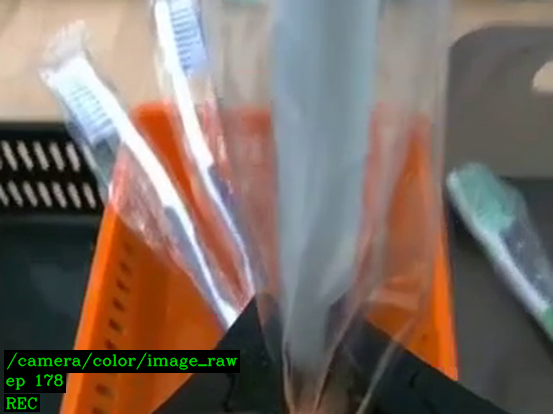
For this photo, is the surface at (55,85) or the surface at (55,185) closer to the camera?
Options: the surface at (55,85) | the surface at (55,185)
the surface at (55,85)
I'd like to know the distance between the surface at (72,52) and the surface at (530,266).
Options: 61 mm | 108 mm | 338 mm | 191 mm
191 mm
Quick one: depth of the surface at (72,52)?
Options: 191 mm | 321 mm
191 mm
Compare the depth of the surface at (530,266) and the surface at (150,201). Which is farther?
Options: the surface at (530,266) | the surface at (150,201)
the surface at (530,266)
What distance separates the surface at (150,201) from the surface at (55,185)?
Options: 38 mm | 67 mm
67 mm
